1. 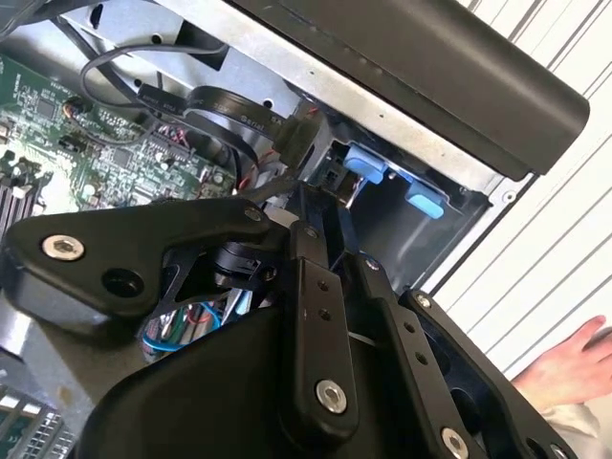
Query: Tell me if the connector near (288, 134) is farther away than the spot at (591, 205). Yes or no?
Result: no
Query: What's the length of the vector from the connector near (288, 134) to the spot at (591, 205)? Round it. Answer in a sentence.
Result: The connector near (288, 134) and the spot at (591, 205) sit about 33cm from each other.
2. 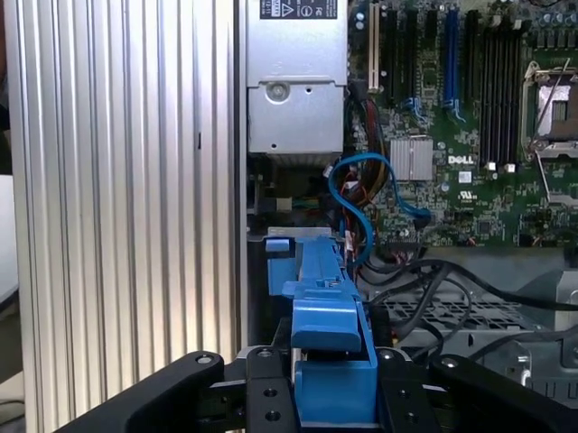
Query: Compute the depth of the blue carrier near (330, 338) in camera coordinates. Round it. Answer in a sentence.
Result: The z-distance from the camera to the blue carrier near (330, 338) is 11cm.
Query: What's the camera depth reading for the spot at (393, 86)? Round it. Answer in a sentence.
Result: The spot at (393, 86) has a depth from the camera of 37cm.
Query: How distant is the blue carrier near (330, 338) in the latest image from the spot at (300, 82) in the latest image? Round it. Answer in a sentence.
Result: Going straight from the spot at (300, 82) in the latest image to the blue carrier near (330, 338) in the latest image covers 18cm.
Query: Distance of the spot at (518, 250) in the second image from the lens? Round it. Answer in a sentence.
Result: By my estimate, the spot at (518, 250) in the second image is 39cm from the camera.
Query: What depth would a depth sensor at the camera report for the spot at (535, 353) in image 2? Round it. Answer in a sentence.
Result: The spot at (535, 353) in image 2 appears at a camera distance of 31cm.
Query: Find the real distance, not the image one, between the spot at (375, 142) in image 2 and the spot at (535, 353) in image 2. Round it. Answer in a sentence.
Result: The distance of the spot at (375, 142) in image 2 from the spot at (535, 353) in image 2 is about 23cm.
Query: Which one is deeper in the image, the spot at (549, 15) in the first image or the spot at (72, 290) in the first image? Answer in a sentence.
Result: Of the two, the spot at (72, 290) in the first image and the spot at (549, 15) in the first image, the farther is the spot at (549, 15) in the first image.
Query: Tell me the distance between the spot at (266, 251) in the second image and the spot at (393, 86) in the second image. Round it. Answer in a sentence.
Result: Taking depth into account, the spot at (266, 251) in the second image and the spot at (393, 86) in the second image are 23cm apart.
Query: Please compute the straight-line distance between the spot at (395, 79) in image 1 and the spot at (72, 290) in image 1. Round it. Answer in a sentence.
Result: From the spot at (395, 79) in image 1 to the spot at (72, 290) in image 1 it is 11cm.
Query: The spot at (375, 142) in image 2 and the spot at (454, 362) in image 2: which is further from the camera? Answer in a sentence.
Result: Checking the spot at (375, 142) in image 2 against the spot at (454, 362) in image 2, the farther from the camera turns out to be the spot at (375, 142) in image 2.
